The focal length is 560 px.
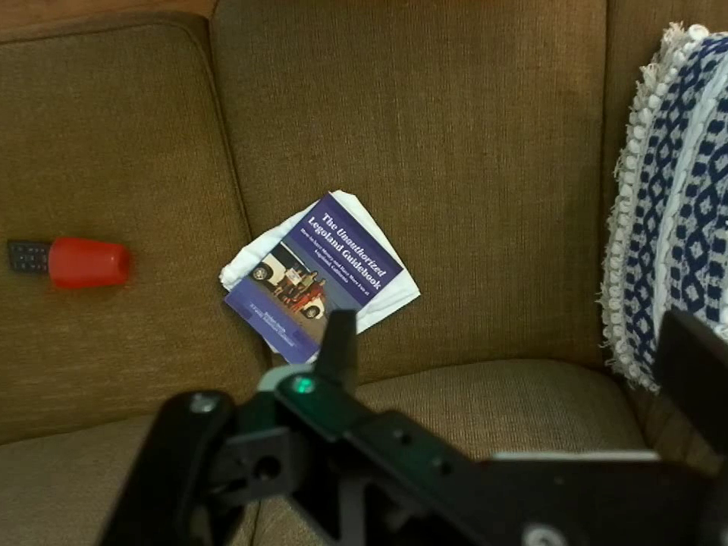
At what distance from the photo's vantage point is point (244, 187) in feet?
2.730

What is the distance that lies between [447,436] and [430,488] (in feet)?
2.251

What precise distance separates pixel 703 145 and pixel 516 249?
299mm

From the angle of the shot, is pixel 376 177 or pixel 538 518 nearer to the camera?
pixel 538 518

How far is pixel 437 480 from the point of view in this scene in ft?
0.268

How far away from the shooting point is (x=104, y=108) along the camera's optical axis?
820 millimetres

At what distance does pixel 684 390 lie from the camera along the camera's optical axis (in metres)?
0.139

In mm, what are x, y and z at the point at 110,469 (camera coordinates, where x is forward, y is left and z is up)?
(844, 371, -290)

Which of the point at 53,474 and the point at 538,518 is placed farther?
the point at 53,474

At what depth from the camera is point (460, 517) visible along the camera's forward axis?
72 millimetres

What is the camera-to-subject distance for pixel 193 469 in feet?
0.302

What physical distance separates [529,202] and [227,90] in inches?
18.04

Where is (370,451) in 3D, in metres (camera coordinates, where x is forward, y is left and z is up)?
(0.088, -0.001, -0.028)

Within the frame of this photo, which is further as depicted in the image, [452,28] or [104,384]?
[104,384]

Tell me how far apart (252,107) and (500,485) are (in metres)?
0.787

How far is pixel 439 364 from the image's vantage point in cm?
85.9

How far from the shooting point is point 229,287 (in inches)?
33.06

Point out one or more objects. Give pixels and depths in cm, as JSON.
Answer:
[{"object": "crumpled white sheet", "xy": [392, 296], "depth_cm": 82.0}, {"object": "buttoned dark remote", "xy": [27, 257], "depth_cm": 84.4}]
